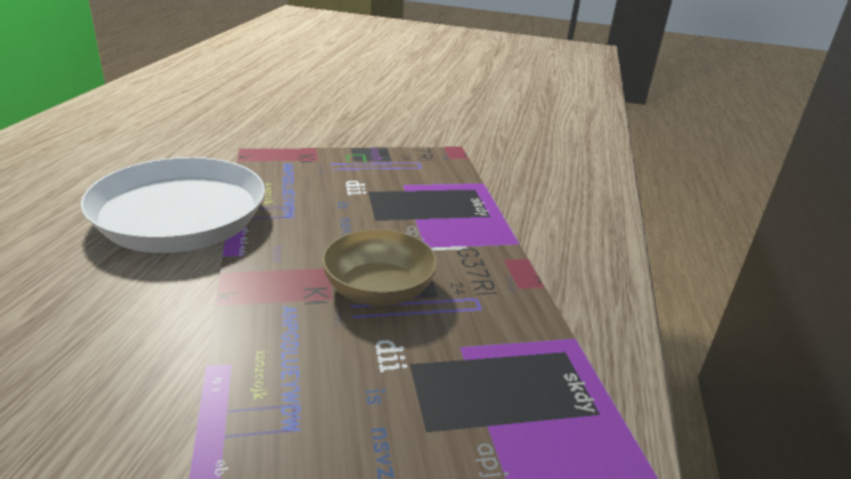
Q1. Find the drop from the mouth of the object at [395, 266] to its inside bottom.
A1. 2.0 cm

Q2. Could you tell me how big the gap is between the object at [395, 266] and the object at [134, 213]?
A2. 7.4 cm

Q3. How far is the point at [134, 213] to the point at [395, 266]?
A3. 20.3 cm

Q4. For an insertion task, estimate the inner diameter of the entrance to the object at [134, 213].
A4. 12.6 cm

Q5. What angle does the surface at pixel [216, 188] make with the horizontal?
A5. 0 deg

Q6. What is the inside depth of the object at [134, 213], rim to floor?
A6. 1.4 cm

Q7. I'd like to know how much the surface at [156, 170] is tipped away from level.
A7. 63 deg

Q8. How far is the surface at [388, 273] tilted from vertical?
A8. 90 deg

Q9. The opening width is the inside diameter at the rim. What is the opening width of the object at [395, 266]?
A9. 7.2 cm

